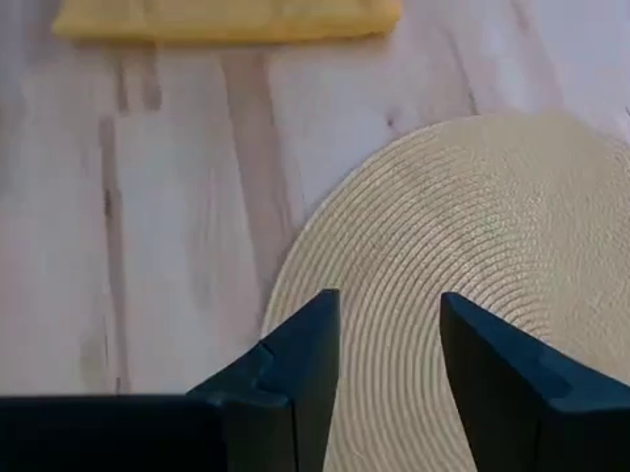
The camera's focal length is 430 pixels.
- I want to know how far point (327,50) is from the camera.
[a] 32 centimetres
[b] 17 centimetres
- a
- Determine whether point (421,388) is positioned at a distance of less than 10 centimetres from the camera.
[a] No
[b] Yes
- a
- What's the distance to point (8,345) from the camera position?
[a] 57 centimetres
[b] 268 centimetres
[c] 123 centimetres
[d] 26 centimetres
- d
